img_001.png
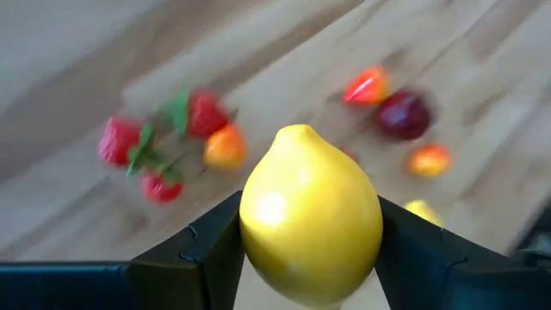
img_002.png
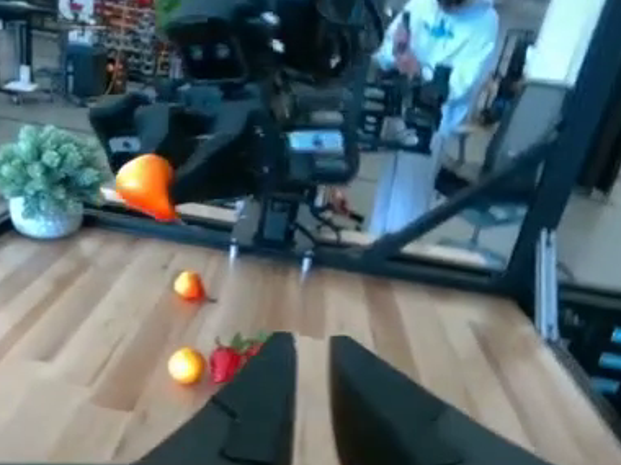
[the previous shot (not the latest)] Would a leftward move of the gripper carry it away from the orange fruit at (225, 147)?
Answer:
No
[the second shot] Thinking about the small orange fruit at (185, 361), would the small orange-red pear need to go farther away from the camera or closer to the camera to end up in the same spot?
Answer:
Farther
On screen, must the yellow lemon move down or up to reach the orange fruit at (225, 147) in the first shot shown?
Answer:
Up
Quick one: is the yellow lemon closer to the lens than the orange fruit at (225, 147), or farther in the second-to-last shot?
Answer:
Closer
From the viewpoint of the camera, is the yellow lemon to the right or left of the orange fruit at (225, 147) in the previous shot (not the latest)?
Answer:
Right
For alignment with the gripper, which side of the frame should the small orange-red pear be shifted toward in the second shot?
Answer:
Right
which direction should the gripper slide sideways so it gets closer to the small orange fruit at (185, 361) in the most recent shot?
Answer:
Left
